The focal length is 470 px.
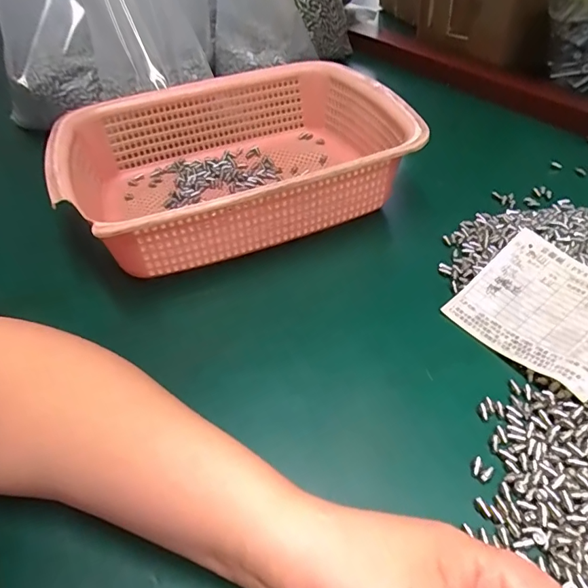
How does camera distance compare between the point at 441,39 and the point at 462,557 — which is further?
the point at 441,39

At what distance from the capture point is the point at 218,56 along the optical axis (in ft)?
1.88

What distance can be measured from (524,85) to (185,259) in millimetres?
442

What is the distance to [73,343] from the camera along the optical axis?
0.27 metres

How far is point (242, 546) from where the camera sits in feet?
0.62

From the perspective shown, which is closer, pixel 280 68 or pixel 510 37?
pixel 280 68

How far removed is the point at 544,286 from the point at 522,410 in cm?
9.6

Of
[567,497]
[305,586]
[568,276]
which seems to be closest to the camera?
[305,586]

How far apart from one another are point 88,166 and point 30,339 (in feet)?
0.78

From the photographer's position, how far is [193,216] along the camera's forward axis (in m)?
0.33

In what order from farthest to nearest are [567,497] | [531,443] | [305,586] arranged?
[531,443] → [567,497] → [305,586]

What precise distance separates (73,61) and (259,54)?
23.6 cm

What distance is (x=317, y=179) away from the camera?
345 millimetres

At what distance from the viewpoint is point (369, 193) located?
1.278ft

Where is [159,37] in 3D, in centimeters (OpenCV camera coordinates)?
(-12.2, -23.3, 42.5)

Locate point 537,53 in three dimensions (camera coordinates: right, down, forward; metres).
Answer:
(0.293, -0.290, 0.564)

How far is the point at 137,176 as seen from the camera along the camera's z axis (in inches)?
19.61

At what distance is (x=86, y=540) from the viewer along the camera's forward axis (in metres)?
0.25

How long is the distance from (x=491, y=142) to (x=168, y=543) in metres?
0.59

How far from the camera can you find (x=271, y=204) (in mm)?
351

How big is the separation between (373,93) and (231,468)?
1.179 ft

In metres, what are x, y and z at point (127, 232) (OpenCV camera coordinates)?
(-0.114, -0.042, 0.323)

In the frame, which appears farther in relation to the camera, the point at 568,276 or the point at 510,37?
the point at 510,37
